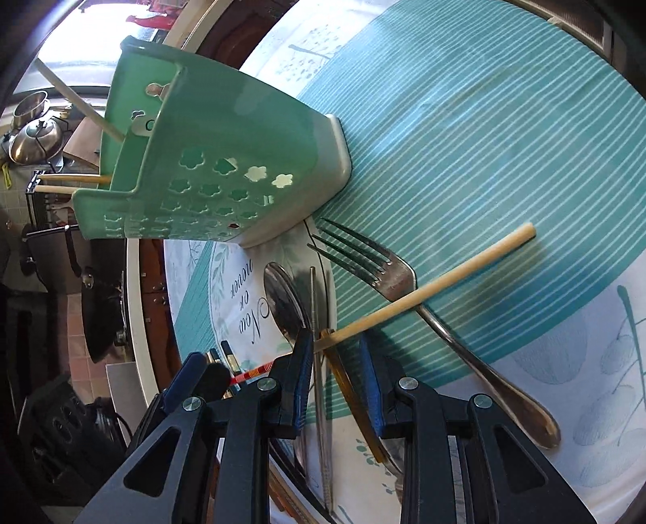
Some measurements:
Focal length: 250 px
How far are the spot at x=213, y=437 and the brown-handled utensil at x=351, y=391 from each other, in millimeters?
Around 80 millimeters, point to point.
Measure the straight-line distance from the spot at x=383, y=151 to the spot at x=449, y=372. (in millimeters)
About 108 millimeters.
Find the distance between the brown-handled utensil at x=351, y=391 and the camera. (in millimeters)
125 millimeters.
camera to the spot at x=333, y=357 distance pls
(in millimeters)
Maybe 131 millimeters.
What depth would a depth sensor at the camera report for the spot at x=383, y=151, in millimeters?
About 110 millimeters.
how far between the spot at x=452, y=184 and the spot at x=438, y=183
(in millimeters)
Roughly 6 millimeters.
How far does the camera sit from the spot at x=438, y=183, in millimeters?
About 94 millimeters.
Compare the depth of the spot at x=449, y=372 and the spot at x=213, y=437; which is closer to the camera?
The spot at x=213, y=437 sits closer.
